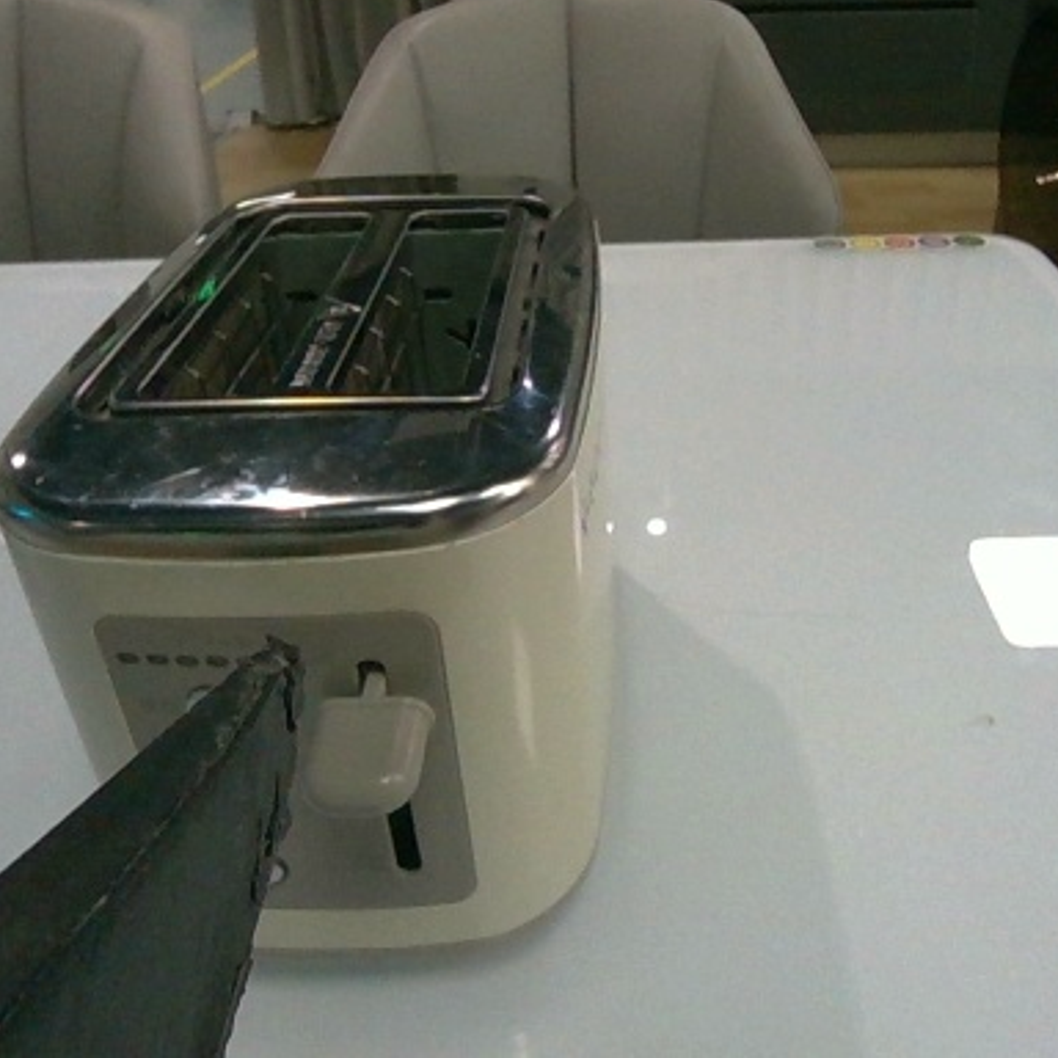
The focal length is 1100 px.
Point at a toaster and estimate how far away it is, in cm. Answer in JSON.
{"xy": [323, 566], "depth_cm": 25.2}
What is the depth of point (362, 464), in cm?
26.1
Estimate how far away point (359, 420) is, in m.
0.276
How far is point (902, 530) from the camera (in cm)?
54.8
